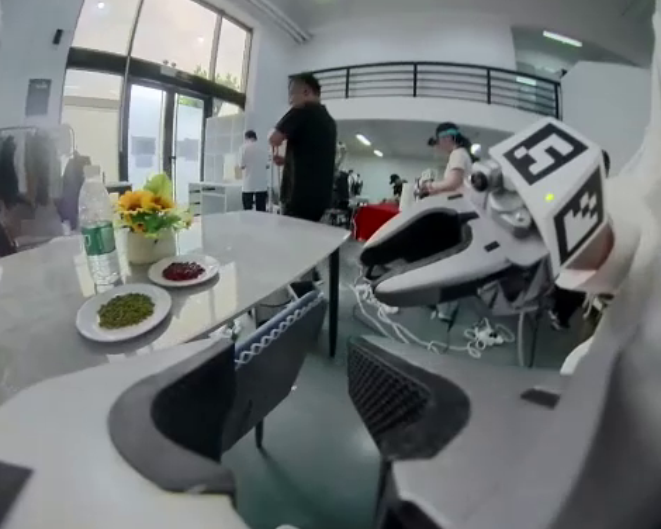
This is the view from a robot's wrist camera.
Of the two, the surface at (321, 142) and the surface at (272, 34), the one nearest the camera is the surface at (321, 142).
Of the surface at (304, 283) and the surface at (138, 120), the one farther from the camera is the surface at (138, 120).
The estimated distance from the surface at (120, 210) to the surface at (138, 120) is 367 centimeters.
The distance from the surface at (272, 34) to the surface at (321, 142) is 522 centimeters.
